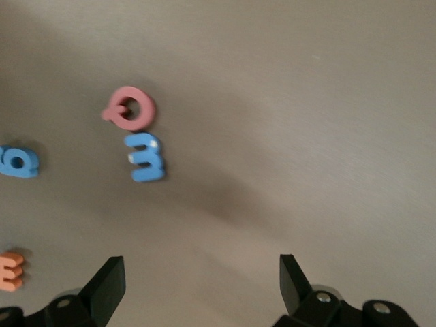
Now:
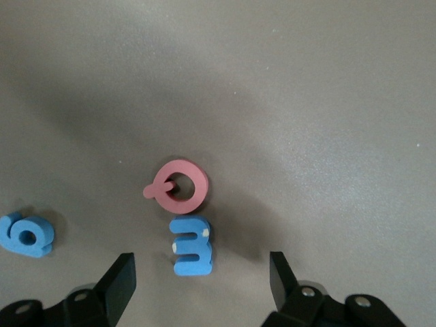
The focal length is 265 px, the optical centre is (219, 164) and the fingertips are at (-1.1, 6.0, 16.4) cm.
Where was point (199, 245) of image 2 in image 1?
[150, 154]
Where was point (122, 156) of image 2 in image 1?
[85, 90]
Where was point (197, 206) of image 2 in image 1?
[146, 123]
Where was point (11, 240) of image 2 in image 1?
[4, 166]
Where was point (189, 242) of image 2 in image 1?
[142, 152]
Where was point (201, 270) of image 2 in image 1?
[154, 175]
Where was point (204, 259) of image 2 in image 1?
[155, 166]
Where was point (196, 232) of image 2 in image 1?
[146, 144]
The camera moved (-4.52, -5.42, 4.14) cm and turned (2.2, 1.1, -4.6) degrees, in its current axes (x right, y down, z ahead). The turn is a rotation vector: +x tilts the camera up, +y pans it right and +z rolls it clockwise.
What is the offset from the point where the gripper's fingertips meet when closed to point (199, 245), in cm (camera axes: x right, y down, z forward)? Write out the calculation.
In image 1: (150, 154)
Lens distortion: small
With the camera's turn undone = (150, 154) rotated by (-2.2, -1.1, 4.6) degrees = (145, 158)
Parallax in y = 158 − 245 = -87 px
Pixels from centre = 158 − 164 = -6 px
Depth = (focal length × move down − pixels from centre × move ahead) / parallax = (265 × (-5.42) − (-6) × 4.14) / (-87) = (-1436.3 − (-24.84)) / (-87) = -1411.46 / (-87) = 16.2 cm
Right of the camera = (x − centre x) × depth / focal length = (199 − 219) × 16.2 / 265 = -1.2 cm
Down from the camera = (y − centre y) × depth / focal length = (245 − 164) × 16.2 / 265 = 5.0 cm
Offset = (right, down, depth) − fingertips = (-1.2, 5.0, 16.2) − (-1.1, 6.0, 16.4) = (-0.1, -1.0, -0.2) cm
Between the fingers? yes
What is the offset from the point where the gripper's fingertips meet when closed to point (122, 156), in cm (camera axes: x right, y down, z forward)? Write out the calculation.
In image 1: (85, 90)
Lens distortion: small
With the camera's turn undone = (85, 90) rotated by (-2.2, -1.1, 4.6) degrees = (86, 90)
Parallax in y = 90 − 156 = -66 px
Pixels from centre = 90 − 164 = -74 px
Depth = (focal length × move down − pixels from centre × move ahead) / parallax = (265 × (-5.42) − (-74) × 4.14) / (-66) = (-1436.3 − (-306.36)) / (-66) = -1129.94 / (-66) = 17.1 cm
Right of the camera = (x − centre x) × depth / focal length = (122 − 219) × 17.1 / 265 = -6.3 cm
Down from the camera = (y − centre y) × depth / focal length = (156 − 164) × 17.1 / 265 = -0.5 cm
Offset = (right, down, depth) − fingertips = (-6.3, -0.5, 17.1) − (-1.1, 6.0, 16.4) = (-5.2, -6.5, 0.7) cm
Between the fingers? no
